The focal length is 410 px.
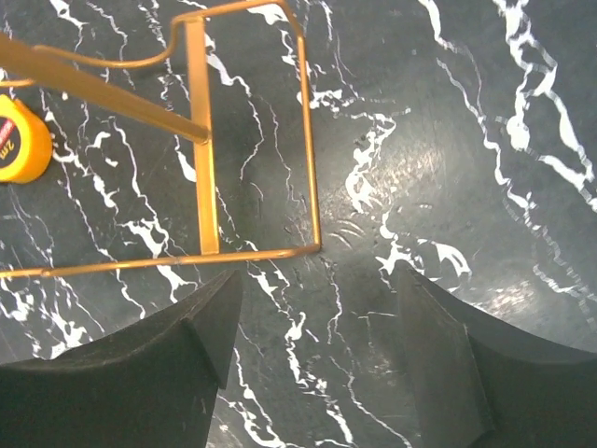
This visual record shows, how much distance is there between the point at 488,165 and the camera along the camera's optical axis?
25.0cm

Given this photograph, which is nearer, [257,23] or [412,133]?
[412,133]

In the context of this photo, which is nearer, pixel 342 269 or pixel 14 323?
pixel 342 269

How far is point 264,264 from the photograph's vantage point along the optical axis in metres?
0.29

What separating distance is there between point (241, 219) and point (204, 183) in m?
0.05

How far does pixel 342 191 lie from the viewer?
0.27m

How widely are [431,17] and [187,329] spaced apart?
0.26 meters

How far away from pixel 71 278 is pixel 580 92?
382mm

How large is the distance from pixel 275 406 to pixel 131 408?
23.7cm

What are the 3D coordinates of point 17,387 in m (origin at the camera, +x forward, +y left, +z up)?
(0.047, 0.031, -0.018)

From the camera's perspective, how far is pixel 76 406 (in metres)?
0.05

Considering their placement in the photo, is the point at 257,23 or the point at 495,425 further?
the point at 257,23

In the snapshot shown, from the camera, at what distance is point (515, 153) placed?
0.25 m

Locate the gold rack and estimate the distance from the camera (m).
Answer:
(203, 159), 0.245 m

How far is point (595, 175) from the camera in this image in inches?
9.24

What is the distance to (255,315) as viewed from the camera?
0.941 feet

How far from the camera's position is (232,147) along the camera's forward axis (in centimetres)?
29.3

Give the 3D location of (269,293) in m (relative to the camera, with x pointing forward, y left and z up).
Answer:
(0.285, 0.020, -0.049)

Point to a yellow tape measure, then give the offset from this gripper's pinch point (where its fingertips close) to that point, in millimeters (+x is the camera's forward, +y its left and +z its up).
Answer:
[6, 140], offset (166, 220, 82)
